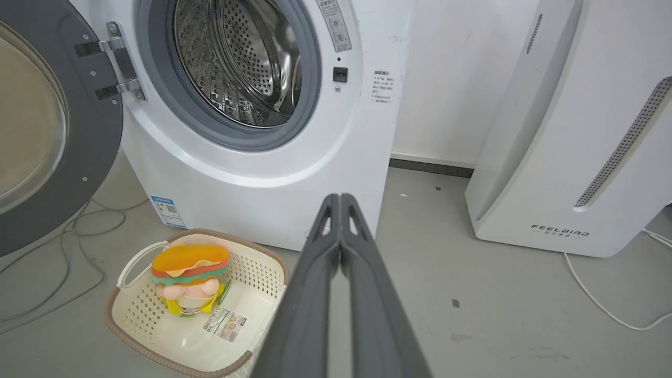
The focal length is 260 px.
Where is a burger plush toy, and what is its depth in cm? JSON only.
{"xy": [187, 266], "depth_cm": 50.0}
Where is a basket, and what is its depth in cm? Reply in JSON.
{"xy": [203, 345], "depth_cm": 51.9}
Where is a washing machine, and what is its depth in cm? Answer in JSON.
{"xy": [245, 87], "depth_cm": 82.8}
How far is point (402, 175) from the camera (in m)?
1.016
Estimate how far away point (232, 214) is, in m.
0.646
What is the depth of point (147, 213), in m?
0.834
